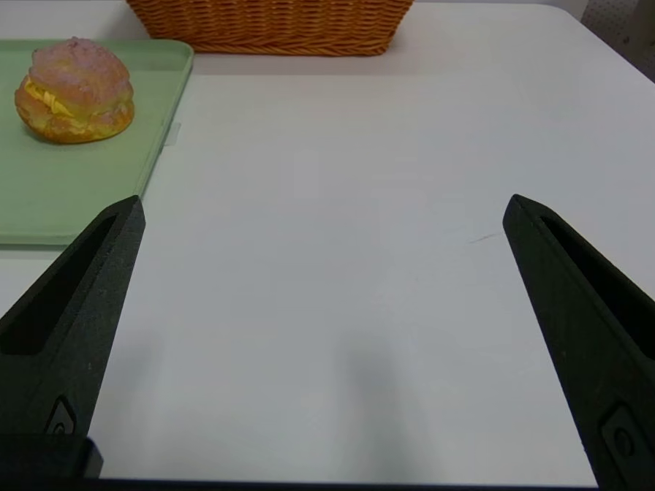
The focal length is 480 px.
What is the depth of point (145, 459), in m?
0.178
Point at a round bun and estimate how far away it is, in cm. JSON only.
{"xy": [74, 104], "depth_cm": 31.6}
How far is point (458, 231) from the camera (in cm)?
27.2
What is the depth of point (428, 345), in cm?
21.6
